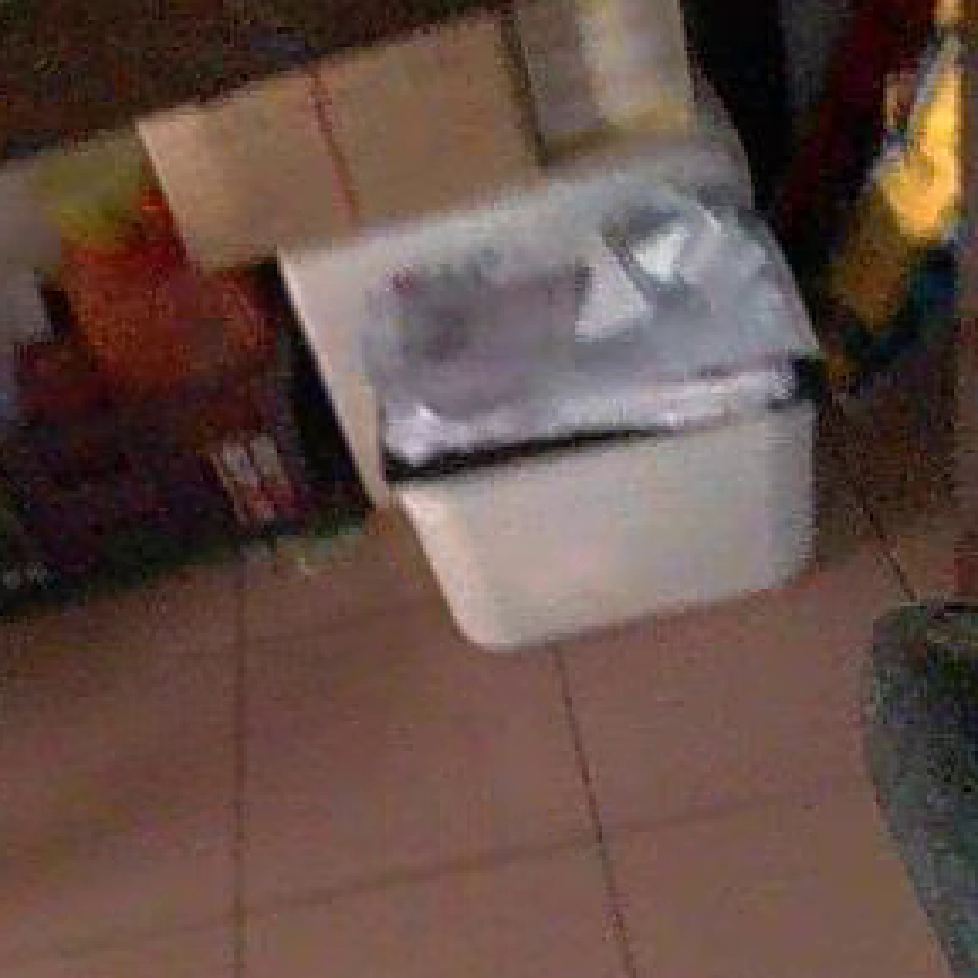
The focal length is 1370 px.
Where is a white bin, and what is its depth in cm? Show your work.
Pixel: (583, 536)
Edge pixels: (434, 570), (809, 492)
Size in the image = √((809 − 434)² + (570 − 492)²) = 383 px
Real size ≈ 29.1 cm
Depth = focal length × real size / size in the image = 1370 × 29.1 / 383 = 104.1 cm
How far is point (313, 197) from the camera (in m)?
1.125
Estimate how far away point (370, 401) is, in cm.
122.3
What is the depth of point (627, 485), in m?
1.011
